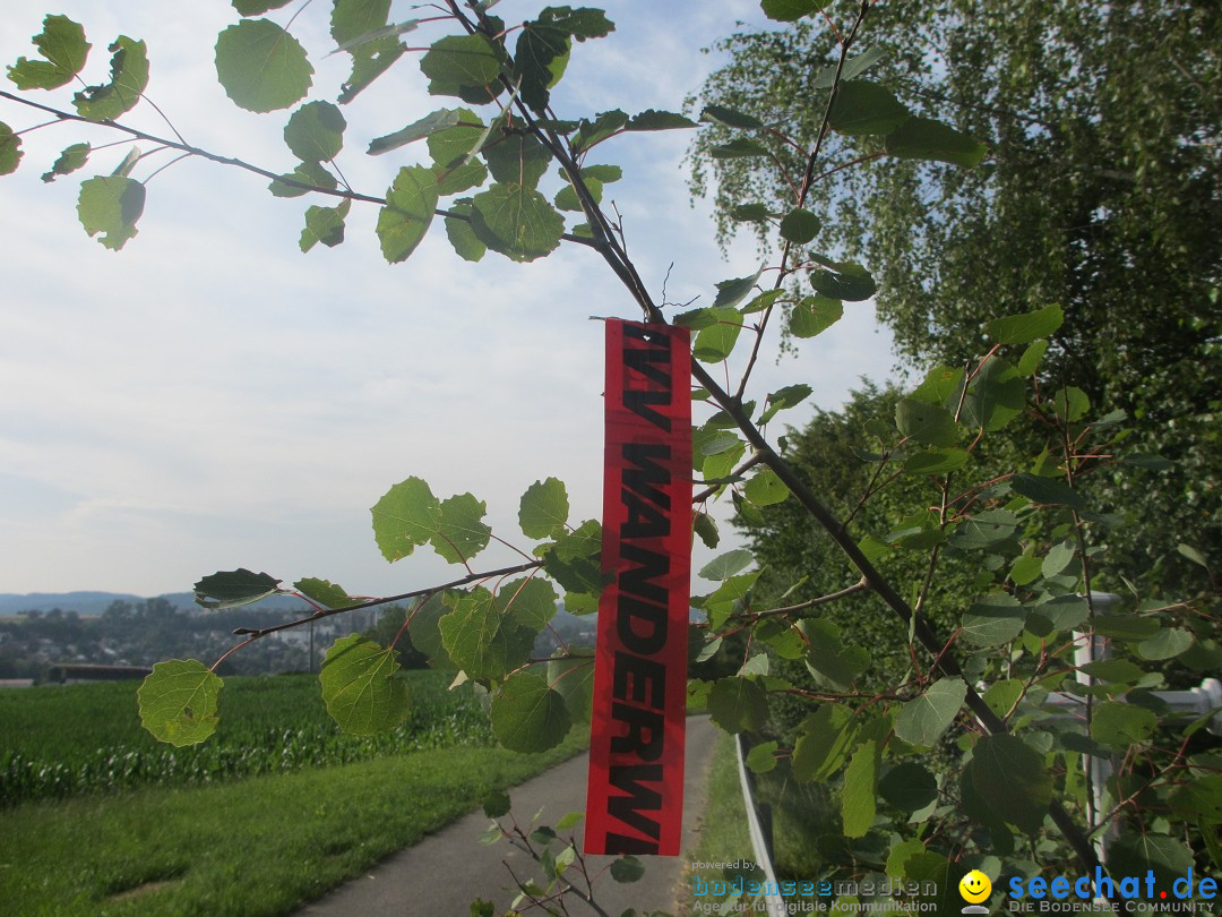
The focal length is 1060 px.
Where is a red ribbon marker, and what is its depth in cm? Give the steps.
Pixel: (640, 596)
Endpoints: (633, 853), (647, 324)
Span in the image = √((647 − 633)² + (853 − 324)²) = 529 px
True span ≈ 29.7 cm
Distance = focal length × true span ÷ span in the image = 1060 × 29.7 ÷ 529 = 59.5 cm
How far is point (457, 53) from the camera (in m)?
0.59
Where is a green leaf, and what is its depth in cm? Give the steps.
Pixel: (363, 686)
Endpoints: (341, 637), (383, 731)
Span in the image = √((383 − 341)² + (731 − 637)²) = 103 px
True span ≈ 6.0 cm
Distance = focal length × true span ÷ span in the image = 1060 × 6.0 ÷ 103 = 61.7 cm
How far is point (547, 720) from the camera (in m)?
0.64
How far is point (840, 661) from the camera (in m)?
0.71
